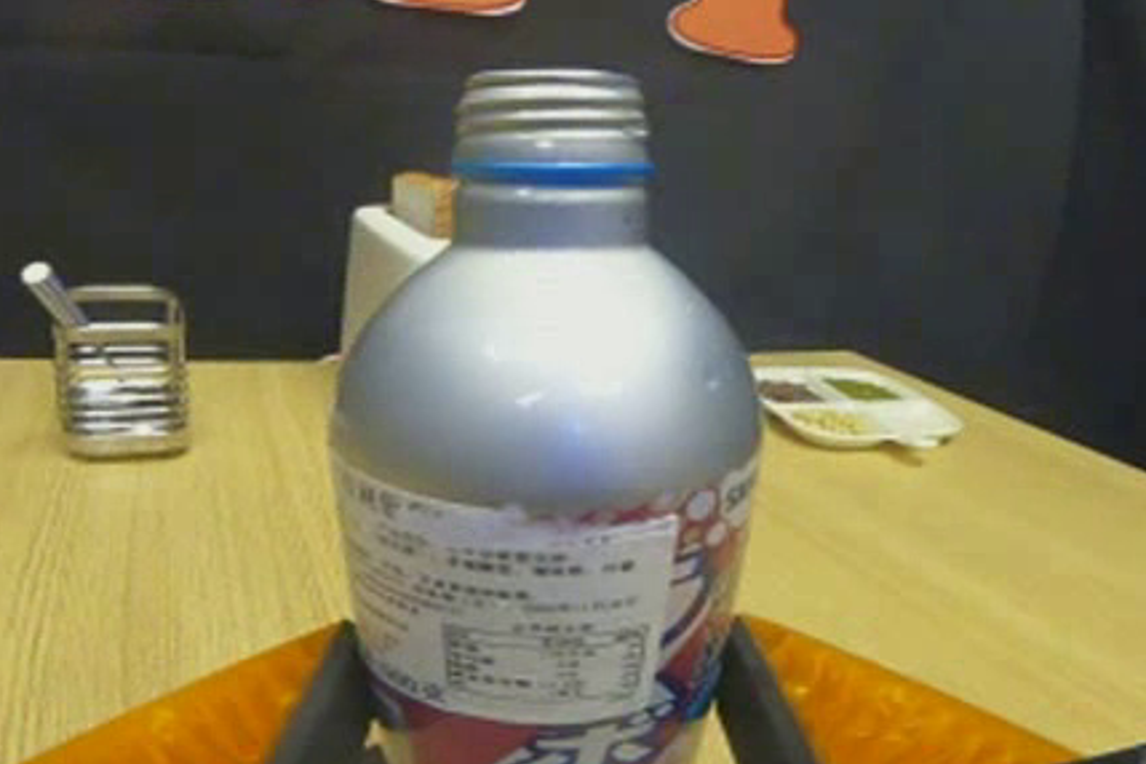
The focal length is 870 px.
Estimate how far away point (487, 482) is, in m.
0.105
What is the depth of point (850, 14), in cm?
69.3
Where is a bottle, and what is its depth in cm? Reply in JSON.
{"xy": [548, 426], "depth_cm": 10.4}
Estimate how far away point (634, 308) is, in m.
0.112
